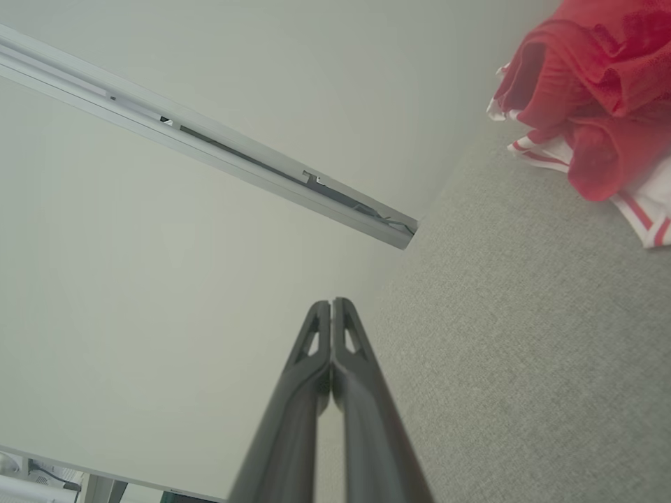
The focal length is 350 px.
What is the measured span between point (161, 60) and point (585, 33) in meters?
0.664

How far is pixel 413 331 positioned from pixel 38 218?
0.782 meters

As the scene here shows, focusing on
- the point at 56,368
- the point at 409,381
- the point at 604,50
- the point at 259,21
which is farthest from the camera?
the point at 56,368

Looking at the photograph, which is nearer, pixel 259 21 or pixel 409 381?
pixel 409 381

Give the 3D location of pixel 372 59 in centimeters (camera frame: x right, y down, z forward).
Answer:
(6.4, -33.7, 62.8)

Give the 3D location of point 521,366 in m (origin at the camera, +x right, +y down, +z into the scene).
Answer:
(0.106, 0.066, 0.192)

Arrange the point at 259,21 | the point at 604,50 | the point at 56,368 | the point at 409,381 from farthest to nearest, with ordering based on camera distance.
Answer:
the point at 56,368 > the point at 259,21 > the point at 409,381 > the point at 604,50

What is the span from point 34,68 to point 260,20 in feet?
1.344

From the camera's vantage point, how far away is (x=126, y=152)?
0.677 meters

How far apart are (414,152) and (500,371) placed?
1.796ft

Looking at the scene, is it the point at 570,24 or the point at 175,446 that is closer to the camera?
the point at 570,24

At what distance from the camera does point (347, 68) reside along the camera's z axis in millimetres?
633

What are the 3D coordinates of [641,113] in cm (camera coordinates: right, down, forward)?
(15.9, -7.2, 18.1)

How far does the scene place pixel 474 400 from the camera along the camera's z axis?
21.4 centimetres

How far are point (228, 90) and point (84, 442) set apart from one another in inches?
38.05

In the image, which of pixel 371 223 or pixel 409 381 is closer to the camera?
pixel 409 381

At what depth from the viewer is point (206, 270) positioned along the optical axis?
745 millimetres

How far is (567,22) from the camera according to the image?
0.195 meters

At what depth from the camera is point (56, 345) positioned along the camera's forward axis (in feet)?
2.531

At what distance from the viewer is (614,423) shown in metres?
0.138

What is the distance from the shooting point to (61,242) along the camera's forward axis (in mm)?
707

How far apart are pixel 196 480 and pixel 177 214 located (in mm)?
763

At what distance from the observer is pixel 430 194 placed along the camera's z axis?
2.324ft
